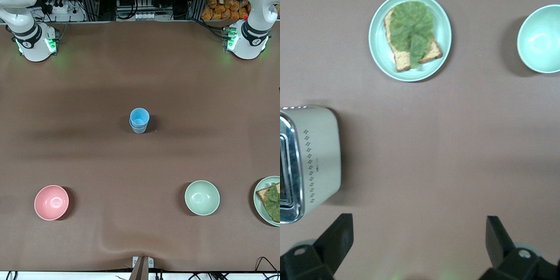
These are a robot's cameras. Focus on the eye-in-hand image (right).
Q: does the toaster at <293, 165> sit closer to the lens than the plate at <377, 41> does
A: yes
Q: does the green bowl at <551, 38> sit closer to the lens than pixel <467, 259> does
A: yes
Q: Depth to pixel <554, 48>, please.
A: 49.3 cm
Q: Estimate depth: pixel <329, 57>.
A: 60.7 cm
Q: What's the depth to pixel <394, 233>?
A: 67.0 cm
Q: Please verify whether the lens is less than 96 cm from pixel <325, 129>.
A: yes
